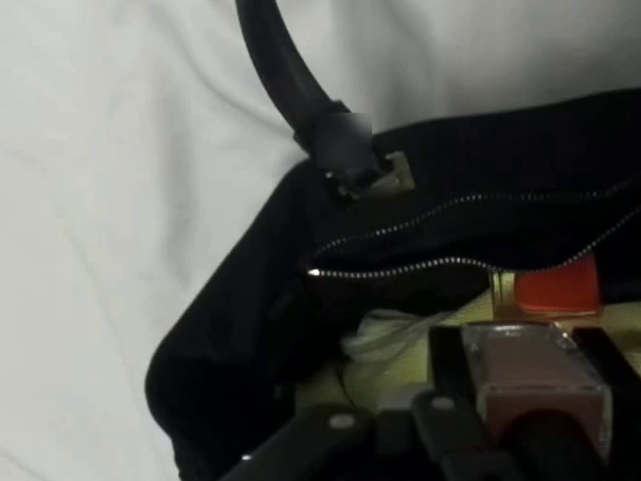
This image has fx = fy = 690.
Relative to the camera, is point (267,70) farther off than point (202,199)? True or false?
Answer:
False
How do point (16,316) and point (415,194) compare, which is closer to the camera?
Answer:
point (415,194)
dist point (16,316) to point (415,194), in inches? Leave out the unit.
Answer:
11.9
